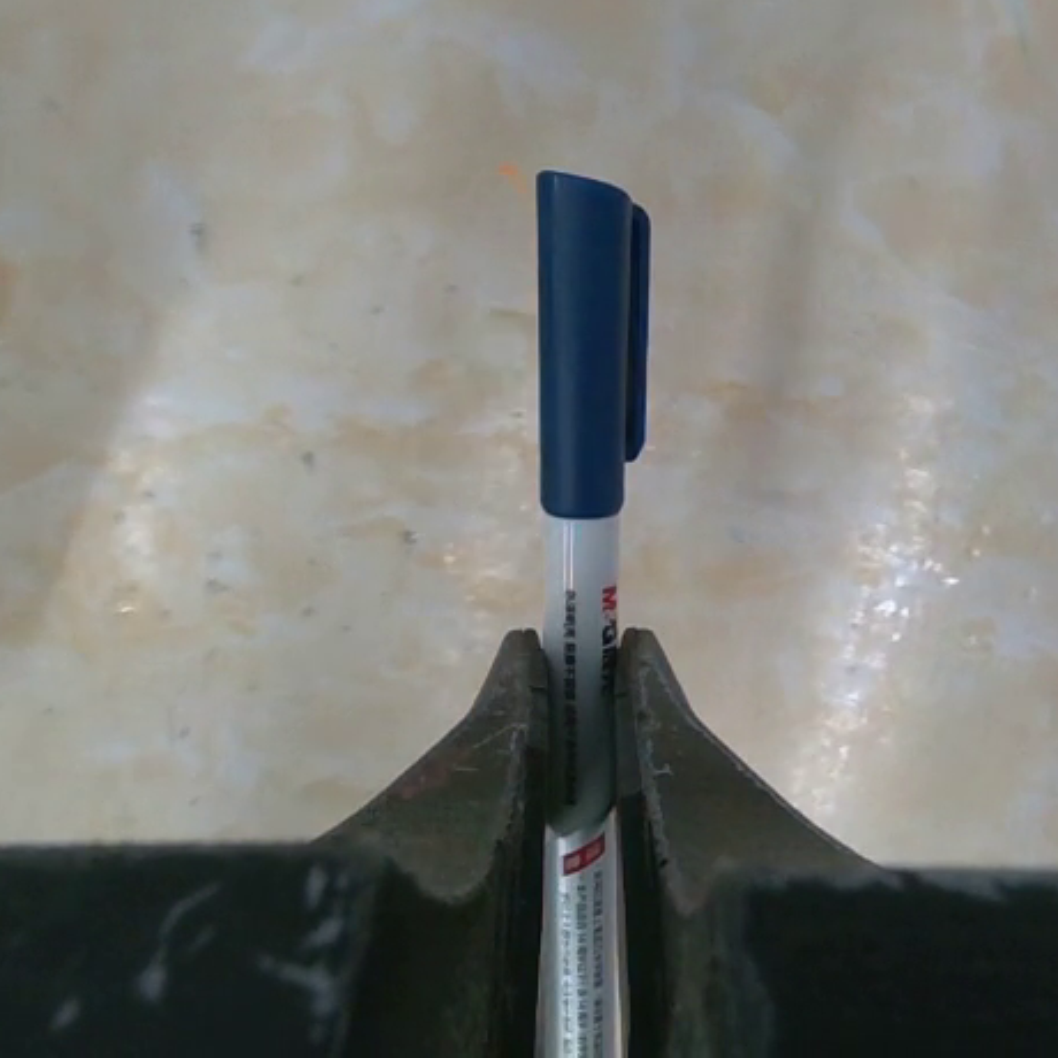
How long is it, the blue cap at <594, 231>, in mm? Answer in JSON.
Answer:
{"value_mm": 40}
What's the actual width across the blue cap at <594, 231>, in mm? Answer in JSON.
Answer:
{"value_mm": 13}
Where along the depth axis is the blue cap at <594, 231>, counting from the camera, in mm? Answer in JSON.
Answer:
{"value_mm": 117}
